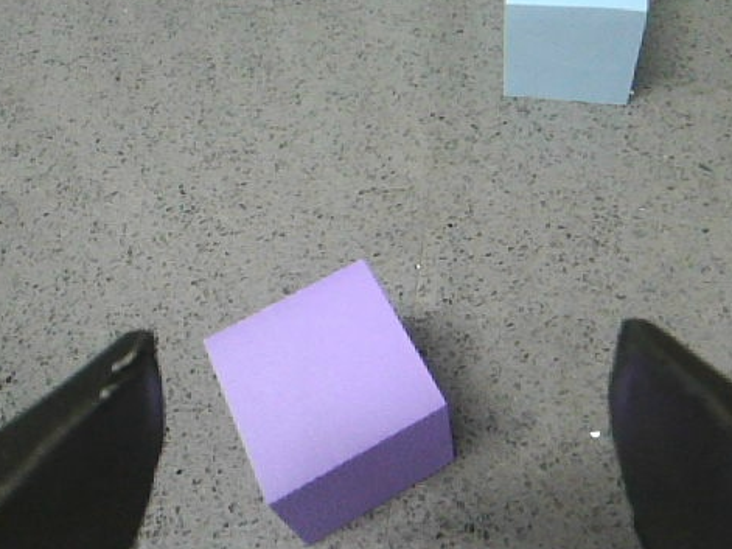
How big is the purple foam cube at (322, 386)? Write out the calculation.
True size ~ 7.9 cm
Edges: (280, 302), (382, 502)
Size in pixels = sqrt((382 - 280)**2 + (502 - 302)**2) = 225 px
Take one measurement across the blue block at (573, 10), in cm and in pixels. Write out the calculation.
True size ~ 5.9 cm
Edges: (505, 8), (645, 14)
Size in pixels = sqrt((645 - 505)**2 + (14 - 8)**2) = 140 px
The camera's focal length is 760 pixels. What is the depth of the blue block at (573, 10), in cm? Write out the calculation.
Depth = focal length * true size / size in pixels = 760 * 5.9 / 140 = 32.0 cm
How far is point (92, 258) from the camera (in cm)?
35.4
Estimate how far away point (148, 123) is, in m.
0.398
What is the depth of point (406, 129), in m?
0.378
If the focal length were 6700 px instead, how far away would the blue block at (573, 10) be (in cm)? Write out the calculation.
Depth = focal length * true size / size in pixels = 6700 * 5.9 / 140 = 282.4 cm
